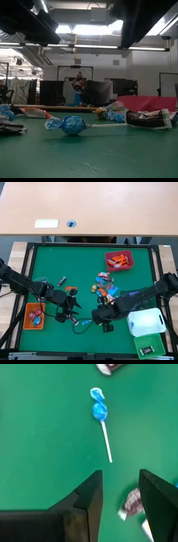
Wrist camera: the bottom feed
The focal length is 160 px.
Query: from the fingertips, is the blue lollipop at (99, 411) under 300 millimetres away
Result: yes
